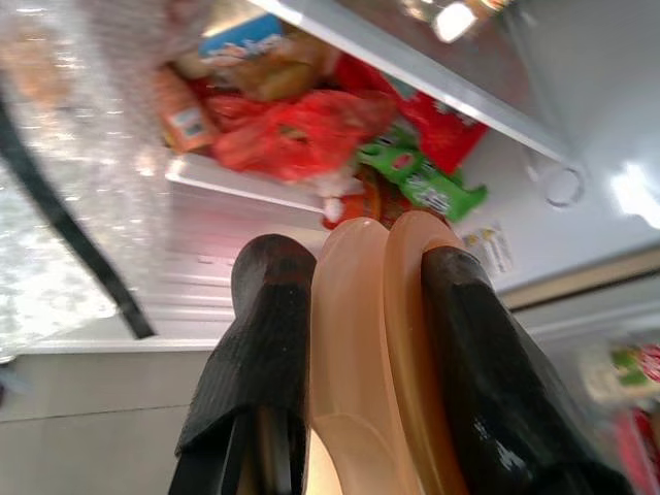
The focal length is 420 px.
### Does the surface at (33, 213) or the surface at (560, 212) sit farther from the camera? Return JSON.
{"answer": "surface at (560, 212)"}

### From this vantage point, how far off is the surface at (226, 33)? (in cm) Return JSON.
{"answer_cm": 38.4}

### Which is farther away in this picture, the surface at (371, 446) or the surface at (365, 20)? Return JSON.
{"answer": "surface at (365, 20)"}

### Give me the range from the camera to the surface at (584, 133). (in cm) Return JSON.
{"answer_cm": 46.9}

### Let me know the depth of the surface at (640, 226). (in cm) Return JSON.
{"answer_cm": 43.5}

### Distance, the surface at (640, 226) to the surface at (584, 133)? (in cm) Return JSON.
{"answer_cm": 11.8}

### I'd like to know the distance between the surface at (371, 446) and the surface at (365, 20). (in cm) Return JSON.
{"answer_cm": 29.5}

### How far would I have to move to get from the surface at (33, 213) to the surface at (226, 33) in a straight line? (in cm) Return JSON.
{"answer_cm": 27.6}

